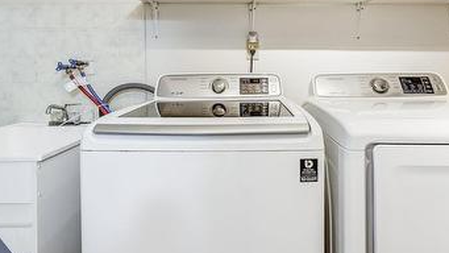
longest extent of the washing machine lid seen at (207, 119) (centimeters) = 57.7
